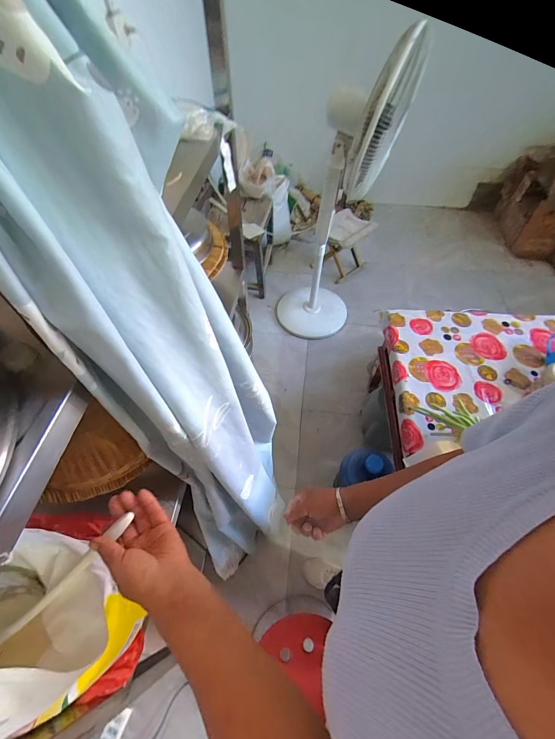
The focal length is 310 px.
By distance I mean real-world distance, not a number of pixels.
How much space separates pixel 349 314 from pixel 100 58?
174.6cm

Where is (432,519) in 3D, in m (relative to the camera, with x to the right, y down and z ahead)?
(0.131, 0.127, 0.265)

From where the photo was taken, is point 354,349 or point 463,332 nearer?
point 463,332

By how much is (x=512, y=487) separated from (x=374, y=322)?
67.34 inches

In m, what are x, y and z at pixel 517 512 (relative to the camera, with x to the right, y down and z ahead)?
(0.159, 0.095, 0.209)

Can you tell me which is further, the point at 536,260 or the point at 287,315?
the point at 536,260

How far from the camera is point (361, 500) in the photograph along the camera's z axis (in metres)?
0.50

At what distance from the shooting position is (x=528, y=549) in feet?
0.62

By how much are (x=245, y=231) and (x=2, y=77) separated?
1535 mm

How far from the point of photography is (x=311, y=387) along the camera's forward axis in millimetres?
1618

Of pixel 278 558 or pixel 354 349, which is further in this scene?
pixel 354 349

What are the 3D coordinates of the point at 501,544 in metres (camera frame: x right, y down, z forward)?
(0.145, 0.113, 0.203)

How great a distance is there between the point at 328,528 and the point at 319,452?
0.87 metres

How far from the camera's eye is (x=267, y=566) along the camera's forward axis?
117.2 centimetres

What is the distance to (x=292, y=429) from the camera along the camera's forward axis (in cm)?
150.7

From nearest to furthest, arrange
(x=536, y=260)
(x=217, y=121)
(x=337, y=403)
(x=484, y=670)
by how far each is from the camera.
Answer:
(x=484, y=670) < (x=217, y=121) < (x=337, y=403) < (x=536, y=260)

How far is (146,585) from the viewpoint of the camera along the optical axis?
1.050ft

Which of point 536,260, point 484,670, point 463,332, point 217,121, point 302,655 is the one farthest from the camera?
point 536,260

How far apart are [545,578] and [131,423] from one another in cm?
44.5

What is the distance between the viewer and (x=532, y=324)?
1140 mm

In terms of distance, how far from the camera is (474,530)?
226mm

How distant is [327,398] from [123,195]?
4.670 ft

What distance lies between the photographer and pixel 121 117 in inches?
8.46
